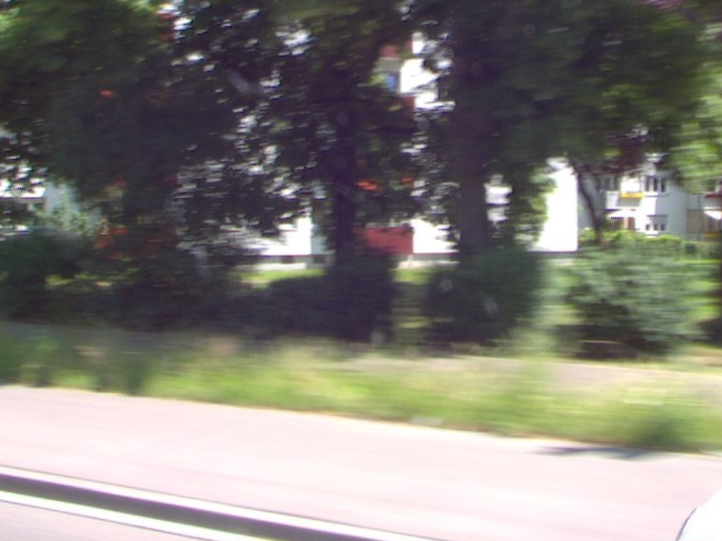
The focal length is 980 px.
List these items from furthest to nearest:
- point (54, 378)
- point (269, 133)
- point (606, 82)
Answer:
point (269, 133) → point (606, 82) → point (54, 378)

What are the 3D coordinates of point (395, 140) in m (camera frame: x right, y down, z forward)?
(0.74, -2.71, 21.07)

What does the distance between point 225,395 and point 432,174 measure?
43.5ft

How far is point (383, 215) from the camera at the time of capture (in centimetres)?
2102

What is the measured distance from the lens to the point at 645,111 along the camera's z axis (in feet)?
49.6

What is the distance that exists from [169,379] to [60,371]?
1295 mm

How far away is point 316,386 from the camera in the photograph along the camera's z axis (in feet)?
26.8

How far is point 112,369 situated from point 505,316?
14.8 feet

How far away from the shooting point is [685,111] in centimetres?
1653

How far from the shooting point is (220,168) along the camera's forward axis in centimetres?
1410

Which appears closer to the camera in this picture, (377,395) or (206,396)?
(377,395)

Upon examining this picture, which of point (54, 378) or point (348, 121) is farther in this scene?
point (348, 121)

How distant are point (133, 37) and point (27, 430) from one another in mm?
19556

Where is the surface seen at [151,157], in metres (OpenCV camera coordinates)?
(-2.98, -1.55, 13.83)

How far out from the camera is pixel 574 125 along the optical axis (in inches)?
560

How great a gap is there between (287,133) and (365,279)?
8421mm

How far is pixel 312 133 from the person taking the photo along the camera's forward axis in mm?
20931

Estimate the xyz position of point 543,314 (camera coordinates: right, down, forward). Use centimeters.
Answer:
(212, 49, 1144)

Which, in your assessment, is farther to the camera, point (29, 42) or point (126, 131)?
point (29, 42)

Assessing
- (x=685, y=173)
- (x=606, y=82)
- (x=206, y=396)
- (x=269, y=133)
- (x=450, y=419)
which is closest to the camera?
(x=450, y=419)

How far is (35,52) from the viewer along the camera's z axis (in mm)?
16949

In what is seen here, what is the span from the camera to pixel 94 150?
14.1 m

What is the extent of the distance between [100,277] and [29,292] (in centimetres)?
216
